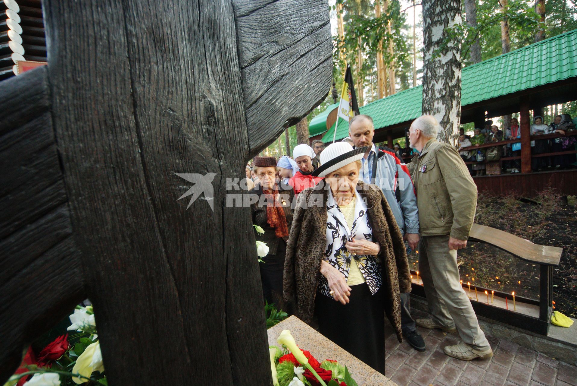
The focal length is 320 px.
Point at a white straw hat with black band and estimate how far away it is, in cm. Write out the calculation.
Pixel: (337, 158)
Endpoints: (313, 172), (366, 146)
Size in the image = √((366 − 313)² + (172 − 146)²) = 59 px
Physical size ≈ 30.2 cm
Distance from the camera = focal length × physical size / size in the image = 320 × 30.2 / 59 = 163.8 cm
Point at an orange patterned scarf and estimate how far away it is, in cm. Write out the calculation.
Pixel: (276, 214)
Endpoints: (269, 193), (282, 237)
Size in the image = √((282 − 269)² + (237 − 193)²) = 46 px
Physical size ≈ 34.6 cm
Distance from the camera = focal length × physical size / size in the image = 320 × 34.6 / 46 = 240.7 cm
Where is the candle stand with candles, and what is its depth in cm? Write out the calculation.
Pixel: (511, 300)
Endpoints: (412, 270), (551, 303)
Size in the image = √((551 − 412)² + (303 − 270)²) = 143 px
Physical size ≈ 92.9 cm
Distance from the camera = focal length × physical size / size in the image = 320 × 92.9 / 143 = 207.9 cm
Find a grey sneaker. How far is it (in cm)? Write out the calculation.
Pixel: (467, 352)
Endpoints: (442, 350), (492, 354)
Size in the image = √((492 − 442)² + (354 − 350)²) = 50 px
Physical size ≈ 30.6 cm
Distance from the camera = focal length × physical size / size in the image = 320 × 30.6 / 50 = 195.8 cm
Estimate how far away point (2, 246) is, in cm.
54.9
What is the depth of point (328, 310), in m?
1.667
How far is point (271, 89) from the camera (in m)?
0.724
